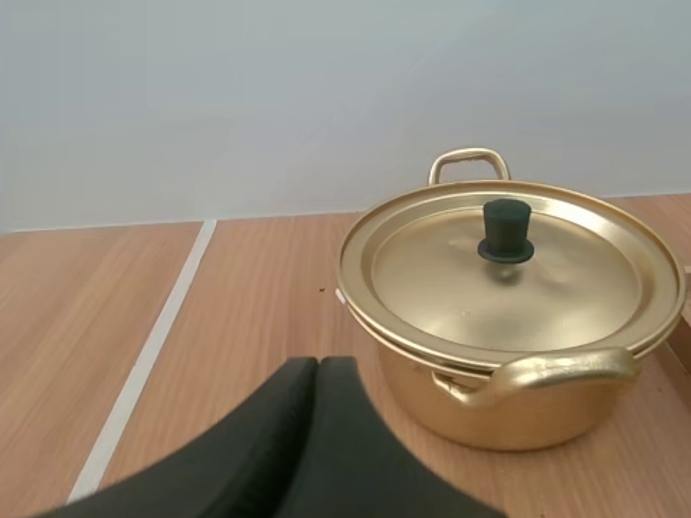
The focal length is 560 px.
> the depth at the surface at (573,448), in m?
0.266 meters
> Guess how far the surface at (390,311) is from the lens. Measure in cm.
25.8 centimeters
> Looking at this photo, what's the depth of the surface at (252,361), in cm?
34.3 centimeters
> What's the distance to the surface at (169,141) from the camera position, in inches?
18.7 inches
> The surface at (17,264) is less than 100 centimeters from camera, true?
Yes
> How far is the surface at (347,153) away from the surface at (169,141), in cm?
14.7 centimeters
